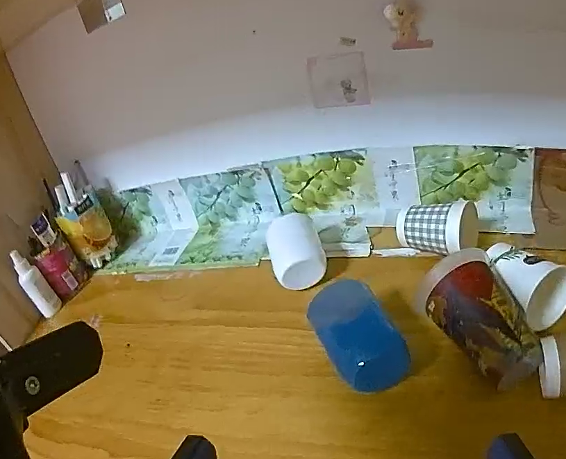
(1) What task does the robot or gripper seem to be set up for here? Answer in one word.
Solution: Tidying
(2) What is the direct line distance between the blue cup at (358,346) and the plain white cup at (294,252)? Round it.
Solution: 17 centimetres
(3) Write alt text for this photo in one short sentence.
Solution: Several cups lie on a wooden table in front of a wall lined with pictures of green fruit.
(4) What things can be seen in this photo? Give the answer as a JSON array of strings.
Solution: ["cups", "wooden table", "white bottle", "pen holders", "printed sheets with green fruit pictures", "wall", "stickers on the wall", "black gripper parts"]
